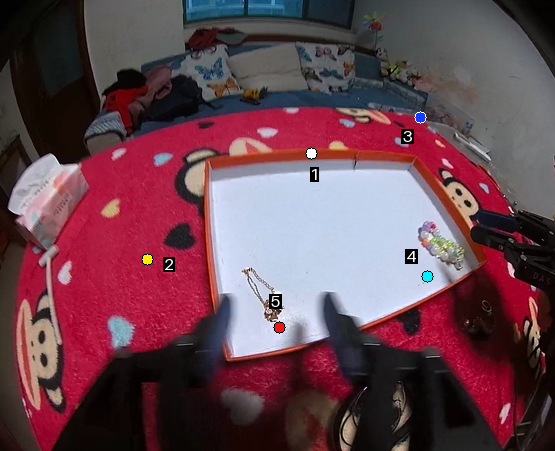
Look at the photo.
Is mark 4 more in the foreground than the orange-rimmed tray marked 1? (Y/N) Y
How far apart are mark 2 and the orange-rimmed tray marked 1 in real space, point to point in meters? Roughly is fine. 0.21 m
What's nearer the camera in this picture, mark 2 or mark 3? mark 2
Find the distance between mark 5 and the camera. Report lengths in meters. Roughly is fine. 0.15 m
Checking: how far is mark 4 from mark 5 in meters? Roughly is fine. 0.16 m
